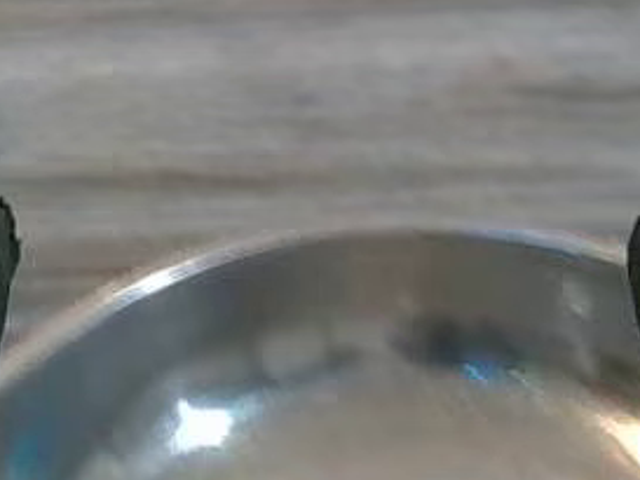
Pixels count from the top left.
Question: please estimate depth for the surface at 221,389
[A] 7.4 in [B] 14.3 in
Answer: [A]

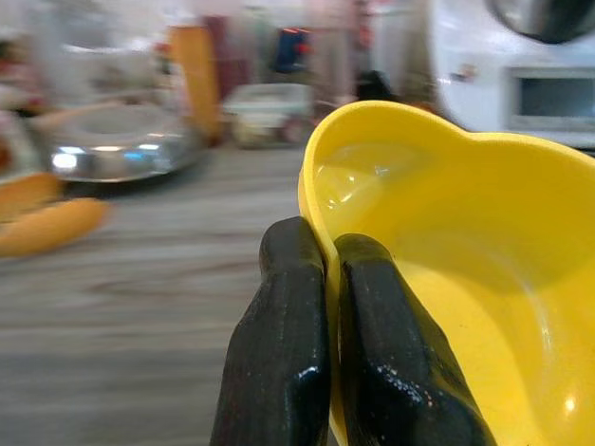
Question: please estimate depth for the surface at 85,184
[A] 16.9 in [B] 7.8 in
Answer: [A]

